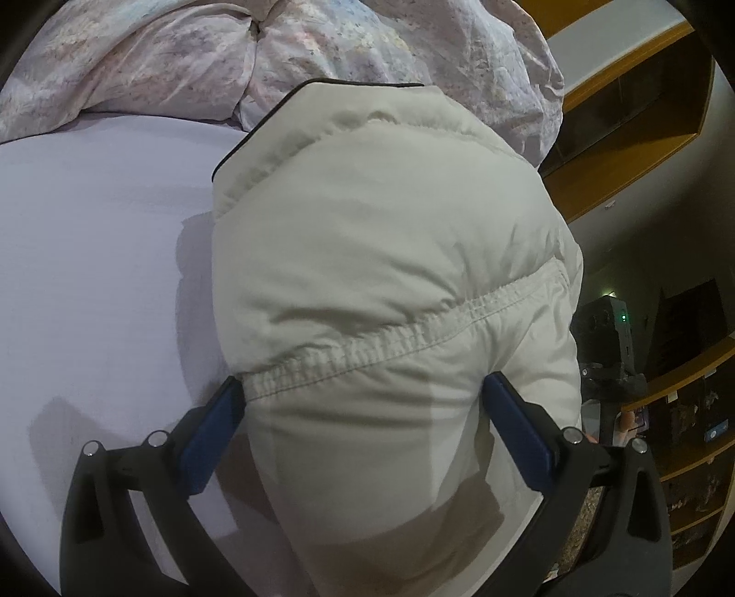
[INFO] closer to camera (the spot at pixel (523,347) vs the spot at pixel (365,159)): The spot at pixel (365,159)
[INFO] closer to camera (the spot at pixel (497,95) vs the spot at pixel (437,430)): The spot at pixel (437,430)
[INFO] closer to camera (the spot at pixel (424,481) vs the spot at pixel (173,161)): The spot at pixel (424,481)
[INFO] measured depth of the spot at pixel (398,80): 22.4 centimetres
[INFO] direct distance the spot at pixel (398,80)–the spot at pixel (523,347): 27.2 centimetres
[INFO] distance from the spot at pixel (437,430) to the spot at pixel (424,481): 2.0 centimetres
